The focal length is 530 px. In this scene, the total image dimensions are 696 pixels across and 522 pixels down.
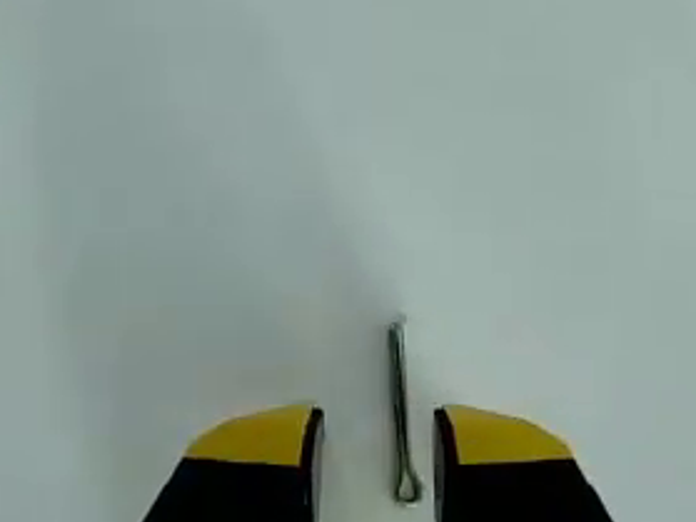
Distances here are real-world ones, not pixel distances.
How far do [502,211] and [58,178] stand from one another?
0.139m

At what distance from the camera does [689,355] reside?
15.2 cm

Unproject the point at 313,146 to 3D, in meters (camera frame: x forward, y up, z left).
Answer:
(0.157, 0.035, 0.011)

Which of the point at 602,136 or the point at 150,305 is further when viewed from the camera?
the point at 602,136

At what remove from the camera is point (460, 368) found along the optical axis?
0.477 feet

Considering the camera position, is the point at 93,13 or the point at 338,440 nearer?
the point at 338,440

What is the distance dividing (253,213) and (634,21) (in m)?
0.178

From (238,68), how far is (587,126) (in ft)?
0.402

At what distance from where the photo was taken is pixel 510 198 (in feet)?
0.523

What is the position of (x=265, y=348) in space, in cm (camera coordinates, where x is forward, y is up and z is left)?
(14.2, -2.4, 2.2)

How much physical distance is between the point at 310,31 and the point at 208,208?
71mm

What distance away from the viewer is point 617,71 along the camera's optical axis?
17.8 centimetres

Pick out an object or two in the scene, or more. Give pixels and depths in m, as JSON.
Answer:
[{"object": "loose cotter pin", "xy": [400, 410], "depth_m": 0.140}]

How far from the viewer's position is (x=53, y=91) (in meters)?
0.153

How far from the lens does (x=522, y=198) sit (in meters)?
0.160

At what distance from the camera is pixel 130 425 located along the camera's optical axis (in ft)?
0.435

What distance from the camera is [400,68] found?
167 millimetres
